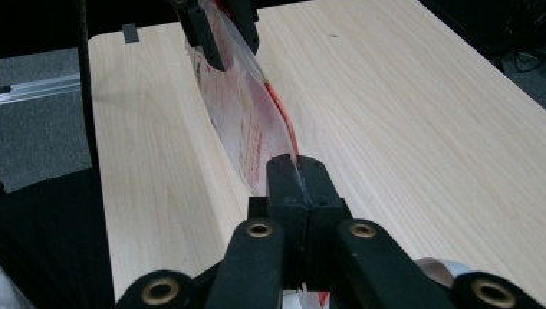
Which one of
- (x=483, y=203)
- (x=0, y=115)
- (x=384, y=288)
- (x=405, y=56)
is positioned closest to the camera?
(x=384, y=288)

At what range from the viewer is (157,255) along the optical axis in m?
0.298

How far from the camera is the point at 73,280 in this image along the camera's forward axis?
1.161 feet

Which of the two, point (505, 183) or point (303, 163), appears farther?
point (505, 183)

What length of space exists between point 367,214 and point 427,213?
0.225ft

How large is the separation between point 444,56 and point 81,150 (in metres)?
1.101

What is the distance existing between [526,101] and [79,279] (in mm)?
647

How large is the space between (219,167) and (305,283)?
28.5cm

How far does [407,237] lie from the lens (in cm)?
32.8

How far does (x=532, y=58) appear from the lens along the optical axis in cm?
153.2

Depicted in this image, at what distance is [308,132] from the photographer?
15.75 inches

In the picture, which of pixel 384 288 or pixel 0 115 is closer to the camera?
pixel 384 288

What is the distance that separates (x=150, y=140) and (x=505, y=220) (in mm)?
416

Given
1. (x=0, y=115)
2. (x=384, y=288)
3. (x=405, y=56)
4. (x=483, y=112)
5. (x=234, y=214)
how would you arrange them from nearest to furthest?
1. (x=384, y=288)
2. (x=234, y=214)
3. (x=483, y=112)
4. (x=405, y=56)
5. (x=0, y=115)

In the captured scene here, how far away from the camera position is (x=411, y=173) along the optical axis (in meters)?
0.375

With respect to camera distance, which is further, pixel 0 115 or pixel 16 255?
pixel 0 115

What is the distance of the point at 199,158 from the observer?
0.365m

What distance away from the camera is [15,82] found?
1.205 m

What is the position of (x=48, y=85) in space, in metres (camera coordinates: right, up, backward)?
(-0.887, 0.272, -1.206)

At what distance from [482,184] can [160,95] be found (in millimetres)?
418

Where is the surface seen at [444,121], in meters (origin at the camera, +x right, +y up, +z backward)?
(0.233, 0.045, -0.428)

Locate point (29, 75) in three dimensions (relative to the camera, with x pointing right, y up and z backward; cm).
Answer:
(-98.5, 32.0, -123.5)

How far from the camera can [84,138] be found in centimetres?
109.1
